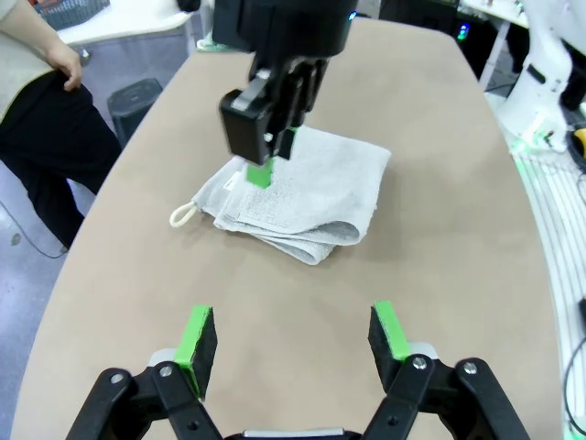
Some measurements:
the cream-white towel at 301,198 z distance from camera ... 39 centimeters
camera-to-pixel 536,51 distance ... 52 centimeters
shallower of pixel 5,227 and pixel 268,390 ... Pixel 268,390
camera range to pixel 363,367 ... 28 centimeters
camera depth of pixel 276,192 ... 39 centimeters
nearer the camera, pixel 388,250 or pixel 503,83 ... Pixel 388,250
